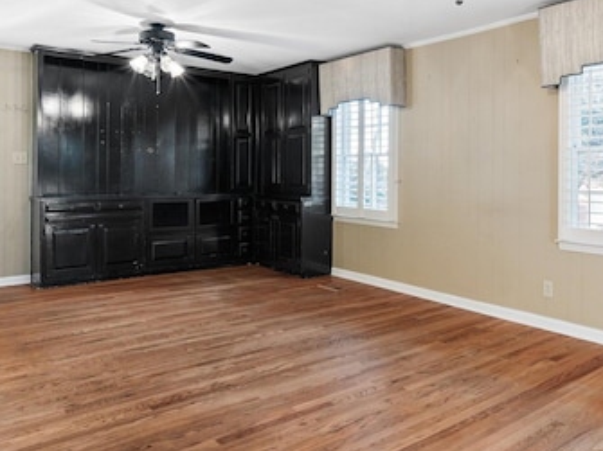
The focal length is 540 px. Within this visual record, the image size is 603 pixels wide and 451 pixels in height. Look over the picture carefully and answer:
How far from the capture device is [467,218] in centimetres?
485

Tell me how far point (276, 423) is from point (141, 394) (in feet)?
2.84

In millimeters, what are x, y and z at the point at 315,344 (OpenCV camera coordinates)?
(124, 842, 4009)

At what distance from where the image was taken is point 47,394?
3.27 m

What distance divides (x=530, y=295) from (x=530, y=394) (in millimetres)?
1467

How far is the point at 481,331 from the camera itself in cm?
421

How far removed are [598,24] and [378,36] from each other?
83.9 inches

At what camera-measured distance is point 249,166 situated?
7479 millimetres

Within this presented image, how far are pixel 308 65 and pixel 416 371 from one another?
4.13 meters

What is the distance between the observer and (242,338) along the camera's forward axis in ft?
13.7

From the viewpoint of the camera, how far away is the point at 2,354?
3.96 metres

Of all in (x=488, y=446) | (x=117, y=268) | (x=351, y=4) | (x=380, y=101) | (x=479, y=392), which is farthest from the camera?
(x=117, y=268)

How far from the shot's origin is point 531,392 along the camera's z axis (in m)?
3.06

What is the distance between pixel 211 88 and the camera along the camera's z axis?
7.08 m

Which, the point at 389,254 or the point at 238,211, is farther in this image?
the point at 238,211

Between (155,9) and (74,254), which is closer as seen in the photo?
(155,9)

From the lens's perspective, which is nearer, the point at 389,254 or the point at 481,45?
the point at 481,45

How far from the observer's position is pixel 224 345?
4.03m

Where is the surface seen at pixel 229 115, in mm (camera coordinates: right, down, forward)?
(-943, -1496, 7267)

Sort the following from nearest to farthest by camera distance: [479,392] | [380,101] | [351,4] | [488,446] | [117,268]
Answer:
[488,446]
[479,392]
[351,4]
[380,101]
[117,268]

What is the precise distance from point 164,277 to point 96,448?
4.03 meters

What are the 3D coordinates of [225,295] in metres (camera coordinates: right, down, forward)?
(-0.73, 0.68, 5.61)

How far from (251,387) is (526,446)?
1.53 m
